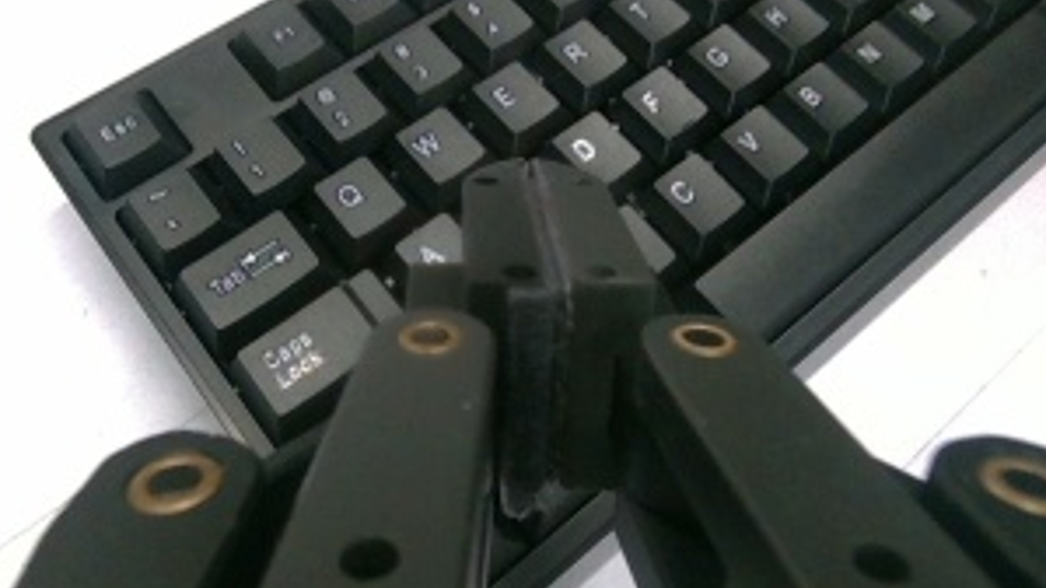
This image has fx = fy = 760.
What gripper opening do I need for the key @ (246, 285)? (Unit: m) ~0.017 meters
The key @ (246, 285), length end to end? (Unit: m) ~0.024 meters
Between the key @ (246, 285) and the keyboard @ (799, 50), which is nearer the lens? The key
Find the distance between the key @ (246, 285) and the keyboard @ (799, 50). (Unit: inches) ~4.8 inches
